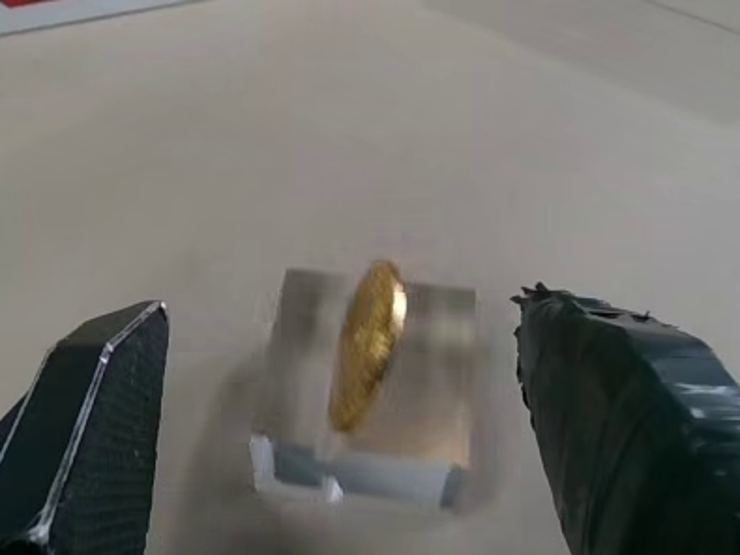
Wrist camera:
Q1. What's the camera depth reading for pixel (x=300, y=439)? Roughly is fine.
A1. 10 centimeters.

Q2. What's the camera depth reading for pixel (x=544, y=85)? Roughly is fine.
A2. 17 centimeters.

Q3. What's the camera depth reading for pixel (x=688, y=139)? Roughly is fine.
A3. 16 centimeters.

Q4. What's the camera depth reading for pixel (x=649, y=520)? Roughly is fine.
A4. 7 centimeters.

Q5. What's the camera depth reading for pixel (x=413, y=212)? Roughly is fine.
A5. 14 centimeters.

